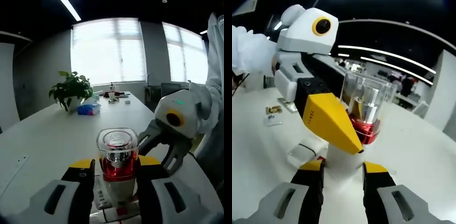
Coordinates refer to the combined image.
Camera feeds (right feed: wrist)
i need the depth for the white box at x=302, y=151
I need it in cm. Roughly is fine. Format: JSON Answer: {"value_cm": 15}
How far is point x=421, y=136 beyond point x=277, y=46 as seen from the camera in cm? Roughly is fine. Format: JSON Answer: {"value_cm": 32}
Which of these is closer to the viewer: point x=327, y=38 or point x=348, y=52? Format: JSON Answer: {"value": "point x=327, y=38"}
